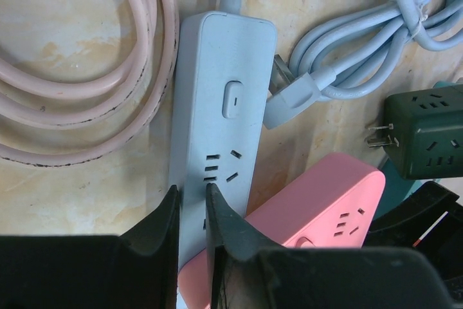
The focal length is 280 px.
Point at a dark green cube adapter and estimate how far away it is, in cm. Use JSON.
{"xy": [420, 138], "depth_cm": 19.8}
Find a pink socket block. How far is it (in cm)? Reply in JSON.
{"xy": [317, 215], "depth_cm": 14.7}
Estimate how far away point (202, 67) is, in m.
0.123
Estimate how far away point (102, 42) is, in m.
0.127
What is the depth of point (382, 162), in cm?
27.6
